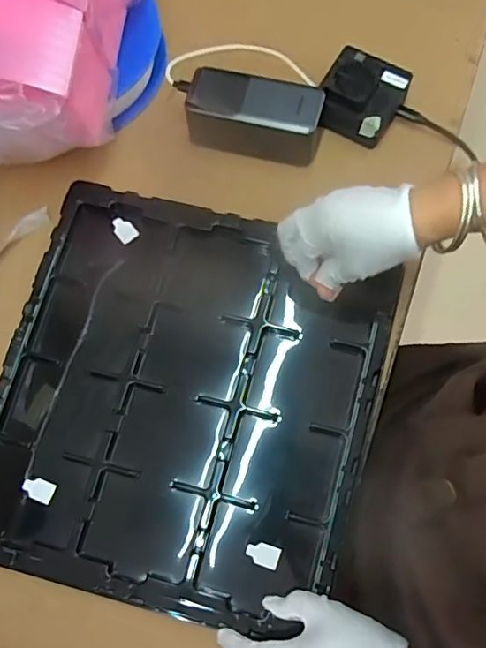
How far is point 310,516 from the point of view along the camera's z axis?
0.43m

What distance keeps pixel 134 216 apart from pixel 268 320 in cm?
17.4

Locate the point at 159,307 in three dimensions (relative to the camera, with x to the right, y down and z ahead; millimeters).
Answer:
(-80, -8, 510)

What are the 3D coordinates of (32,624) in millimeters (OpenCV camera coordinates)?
(-180, 258, 403)

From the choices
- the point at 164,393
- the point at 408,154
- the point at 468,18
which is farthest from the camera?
the point at 468,18

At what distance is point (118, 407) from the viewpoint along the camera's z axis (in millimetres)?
472

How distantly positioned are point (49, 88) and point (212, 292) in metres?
0.21

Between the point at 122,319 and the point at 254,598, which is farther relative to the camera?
the point at 122,319

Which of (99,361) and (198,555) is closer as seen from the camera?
(198,555)

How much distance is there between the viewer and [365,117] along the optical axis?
55.7 cm

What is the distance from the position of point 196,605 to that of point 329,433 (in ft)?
0.61

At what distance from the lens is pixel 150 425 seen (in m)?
0.47

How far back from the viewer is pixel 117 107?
1.893 ft

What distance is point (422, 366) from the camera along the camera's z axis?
579mm

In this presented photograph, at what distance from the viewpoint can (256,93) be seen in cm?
55.0

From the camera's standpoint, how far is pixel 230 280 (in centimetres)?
52.2

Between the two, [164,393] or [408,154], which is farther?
[408,154]

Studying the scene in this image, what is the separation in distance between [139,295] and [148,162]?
0.14m

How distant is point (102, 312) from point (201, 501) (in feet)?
0.66

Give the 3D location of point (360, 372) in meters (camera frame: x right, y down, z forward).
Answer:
(0.106, 0.051, 0.480)

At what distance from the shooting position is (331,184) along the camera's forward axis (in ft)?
1.91

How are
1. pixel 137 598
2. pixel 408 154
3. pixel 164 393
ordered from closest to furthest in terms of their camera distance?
pixel 137 598 < pixel 164 393 < pixel 408 154

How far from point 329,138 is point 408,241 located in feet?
0.65
